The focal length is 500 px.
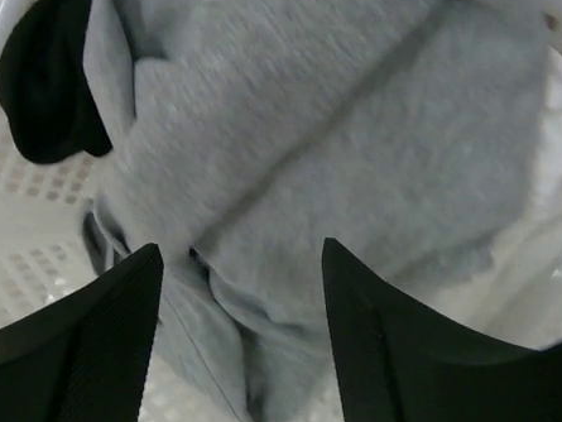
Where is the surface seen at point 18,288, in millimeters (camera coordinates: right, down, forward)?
(-156, 46, 288)

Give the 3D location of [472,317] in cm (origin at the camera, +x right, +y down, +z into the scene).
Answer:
(7.8, 4.4, 20.9)

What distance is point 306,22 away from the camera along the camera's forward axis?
14.3 cm

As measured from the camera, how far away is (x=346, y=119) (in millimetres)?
171

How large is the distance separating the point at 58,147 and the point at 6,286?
0.294 feet

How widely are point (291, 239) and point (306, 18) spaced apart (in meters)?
0.094

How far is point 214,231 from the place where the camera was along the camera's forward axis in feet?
0.666

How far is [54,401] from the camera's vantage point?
72mm

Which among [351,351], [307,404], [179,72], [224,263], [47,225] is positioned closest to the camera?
[351,351]

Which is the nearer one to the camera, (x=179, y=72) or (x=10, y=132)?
(x=179, y=72)

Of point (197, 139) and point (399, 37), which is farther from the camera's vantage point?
point (197, 139)

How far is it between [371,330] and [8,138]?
0.280m

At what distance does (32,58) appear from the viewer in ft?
0.857

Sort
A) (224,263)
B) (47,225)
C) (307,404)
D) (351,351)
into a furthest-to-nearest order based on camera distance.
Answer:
(47,225)
(307,404)
(224,263)
(351,351)

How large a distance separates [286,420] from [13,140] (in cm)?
22.8

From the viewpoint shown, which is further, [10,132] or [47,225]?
[47,225]

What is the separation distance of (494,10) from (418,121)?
0.138 ft

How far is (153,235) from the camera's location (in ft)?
0.629

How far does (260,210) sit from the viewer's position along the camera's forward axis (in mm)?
197

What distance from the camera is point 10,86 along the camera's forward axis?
0.261 metres

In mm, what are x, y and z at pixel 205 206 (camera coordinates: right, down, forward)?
(-28, -2, 182)

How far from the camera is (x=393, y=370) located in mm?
72

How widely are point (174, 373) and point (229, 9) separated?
219 mm
